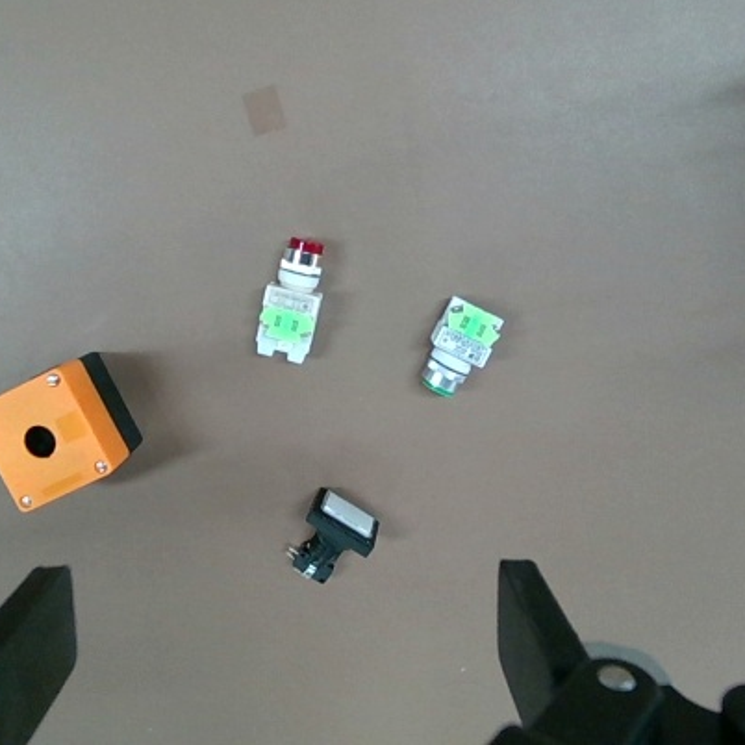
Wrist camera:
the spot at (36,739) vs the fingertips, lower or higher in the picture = Lower.
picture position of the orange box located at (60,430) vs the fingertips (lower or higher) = Higher.
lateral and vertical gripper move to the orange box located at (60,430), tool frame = Left 16.8 centimeters; down 4.3 centimeters.
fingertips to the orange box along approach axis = 29.4 centimeters.
